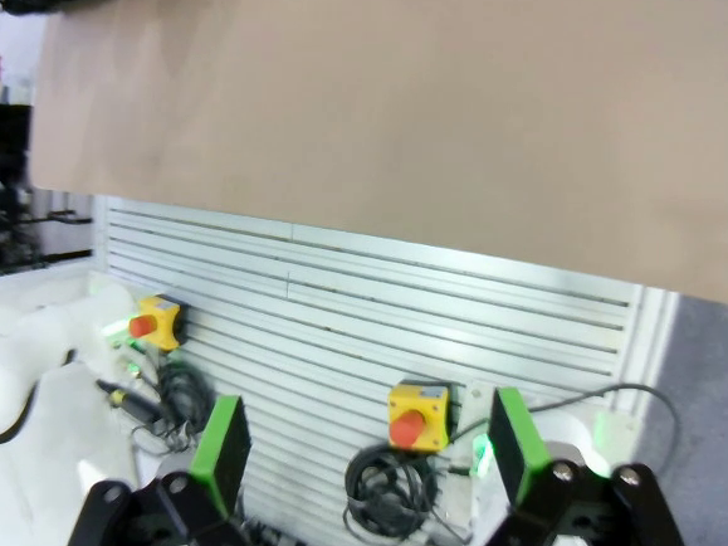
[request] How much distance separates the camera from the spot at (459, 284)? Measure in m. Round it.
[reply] 0.58 m
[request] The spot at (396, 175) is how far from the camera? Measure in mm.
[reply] 445 mm
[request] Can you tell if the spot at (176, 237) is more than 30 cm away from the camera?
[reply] yes
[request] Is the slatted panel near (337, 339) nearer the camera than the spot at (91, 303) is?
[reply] yes
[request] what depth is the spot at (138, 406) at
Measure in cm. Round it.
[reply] 87 cm
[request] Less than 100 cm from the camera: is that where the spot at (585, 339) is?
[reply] yes
